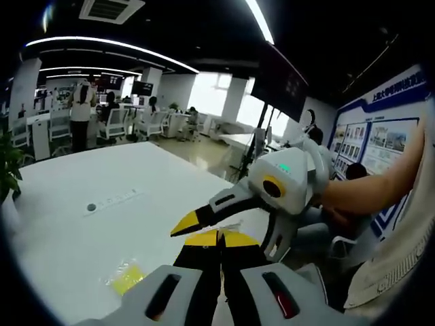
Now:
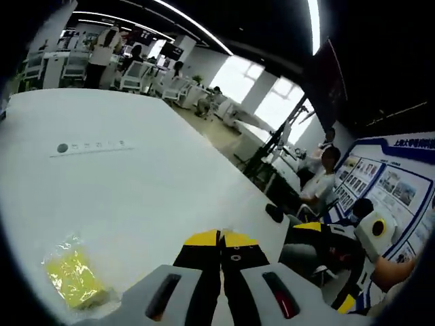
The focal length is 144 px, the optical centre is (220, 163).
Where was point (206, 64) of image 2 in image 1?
[177, 89]
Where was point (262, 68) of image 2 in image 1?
[230, 75]
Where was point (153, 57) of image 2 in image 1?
[126, 96]
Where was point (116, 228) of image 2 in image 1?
[151, 247]
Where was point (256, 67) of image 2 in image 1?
[224, 77]
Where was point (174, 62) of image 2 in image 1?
[148, 98]
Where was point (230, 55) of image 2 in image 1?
[196, 73]
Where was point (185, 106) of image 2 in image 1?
[171, 136]
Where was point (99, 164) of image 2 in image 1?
[124, 210]
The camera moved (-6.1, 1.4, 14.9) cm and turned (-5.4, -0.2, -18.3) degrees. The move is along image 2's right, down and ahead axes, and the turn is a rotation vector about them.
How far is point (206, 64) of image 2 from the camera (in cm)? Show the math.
In image 1: (177, 89)
Lens distortion: too large to triangulate
Estimated depth ≈ 520.8 cm
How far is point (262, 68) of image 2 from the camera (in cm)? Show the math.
In image 1: (230, 75)
Lens distortion: too large to triangulate
Estimated depth ≈ 420.6 cm
